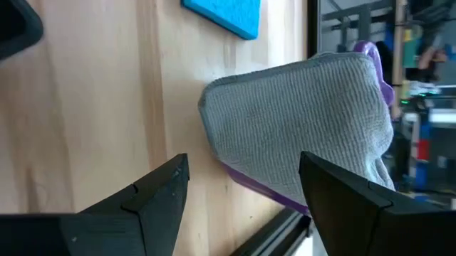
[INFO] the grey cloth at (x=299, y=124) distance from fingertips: 4.4 centimetres
